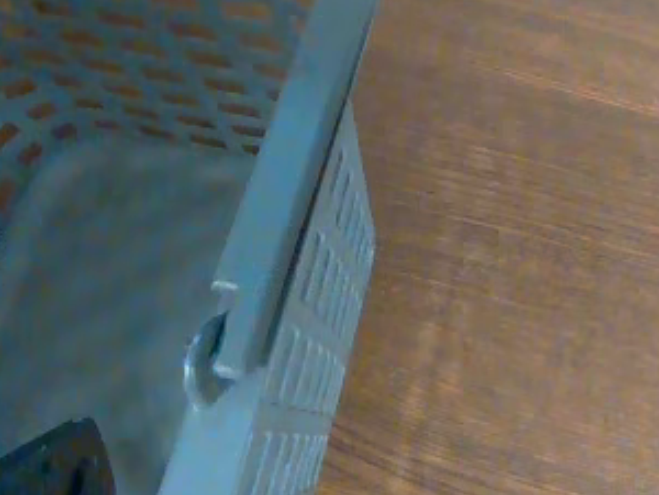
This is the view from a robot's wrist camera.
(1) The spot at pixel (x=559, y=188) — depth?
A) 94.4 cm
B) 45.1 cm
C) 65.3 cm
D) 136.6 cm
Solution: B) 45.1 cm
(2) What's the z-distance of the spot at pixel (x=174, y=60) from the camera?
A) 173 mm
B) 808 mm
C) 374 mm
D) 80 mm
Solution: C) 374 mm
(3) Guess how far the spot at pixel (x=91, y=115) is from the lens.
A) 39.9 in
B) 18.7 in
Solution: B) 18.7 in
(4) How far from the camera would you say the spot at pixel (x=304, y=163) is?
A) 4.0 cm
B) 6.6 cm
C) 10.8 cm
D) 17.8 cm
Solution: D) 17.8 cm
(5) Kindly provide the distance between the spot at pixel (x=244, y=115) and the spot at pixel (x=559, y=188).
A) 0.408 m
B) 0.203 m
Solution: B) 0.203 m
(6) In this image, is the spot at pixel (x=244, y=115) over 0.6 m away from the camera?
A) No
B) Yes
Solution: A) No
